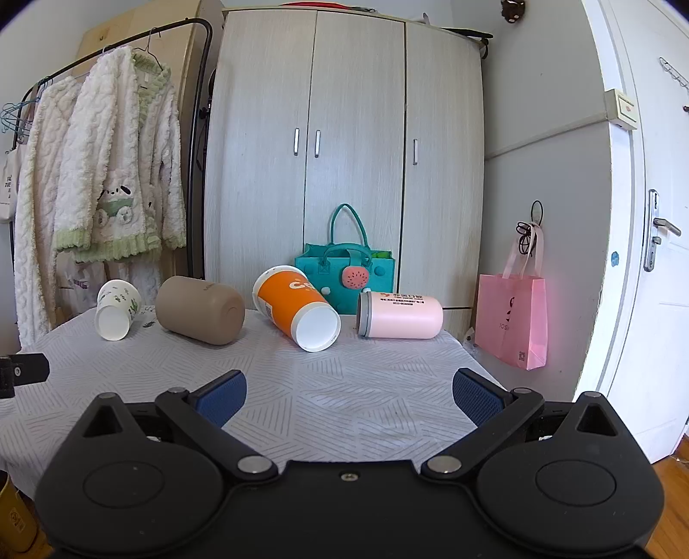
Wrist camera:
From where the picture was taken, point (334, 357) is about 37.4 centimeters away.
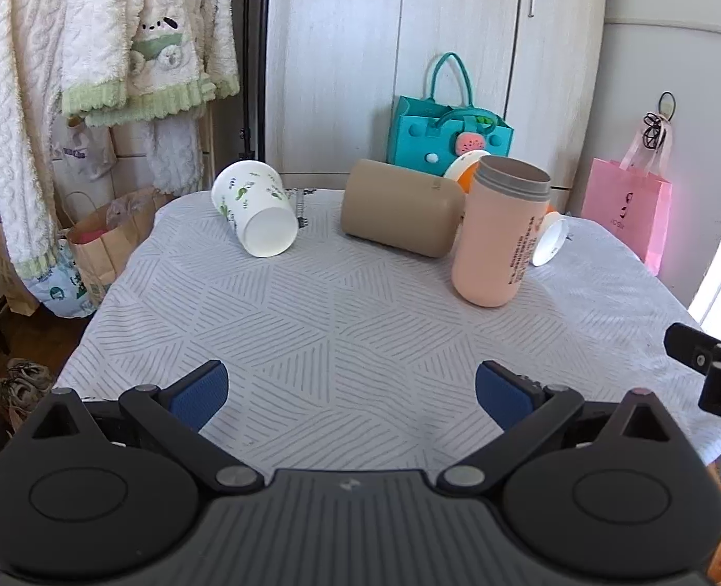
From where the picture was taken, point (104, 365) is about 21.6 centimeters away.
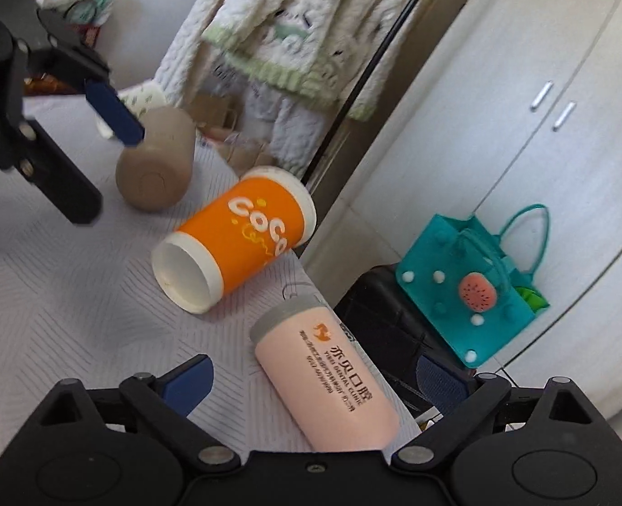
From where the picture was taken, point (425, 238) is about 70.2 centimeters away.
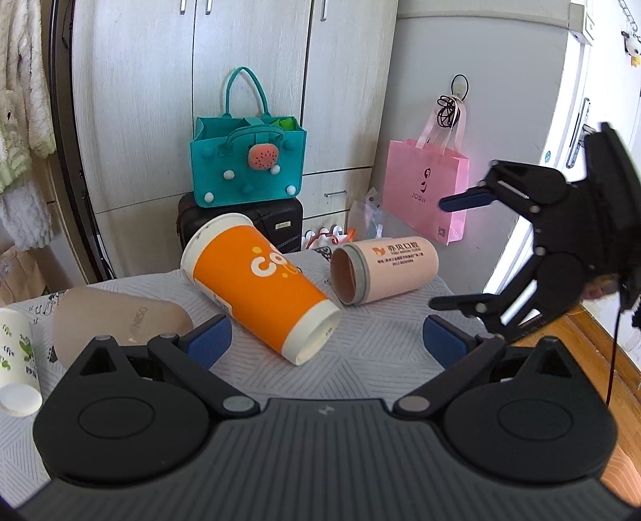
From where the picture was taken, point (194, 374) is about 7.0 centimeters away.
